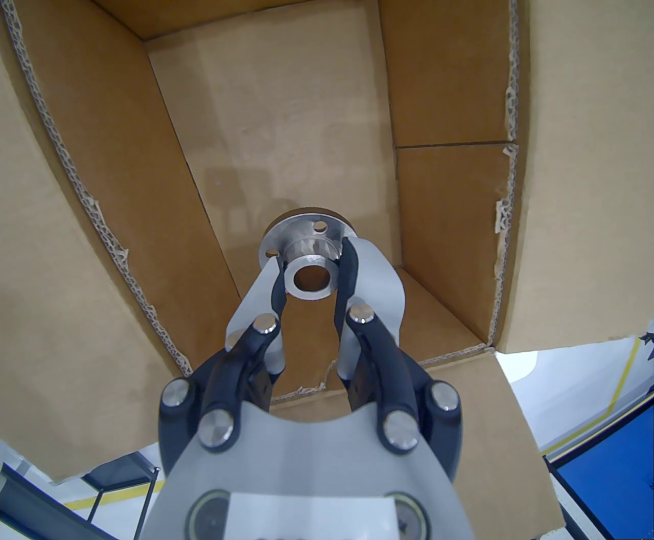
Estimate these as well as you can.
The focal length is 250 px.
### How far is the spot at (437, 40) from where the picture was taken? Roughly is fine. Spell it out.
One hundred fifty-four millimetres.

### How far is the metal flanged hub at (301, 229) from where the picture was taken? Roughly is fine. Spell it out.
One hundred thirty-two millimetres.

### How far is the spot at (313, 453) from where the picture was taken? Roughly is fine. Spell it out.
Fifty-two millimetres.

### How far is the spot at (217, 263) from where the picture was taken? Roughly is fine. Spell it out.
Two hundred sixty-four millimetres.

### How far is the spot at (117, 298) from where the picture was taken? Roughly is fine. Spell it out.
One hundred twenty-nine millimetres.

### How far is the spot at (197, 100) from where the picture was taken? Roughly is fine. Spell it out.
Two hundred twenty-one millimetres.

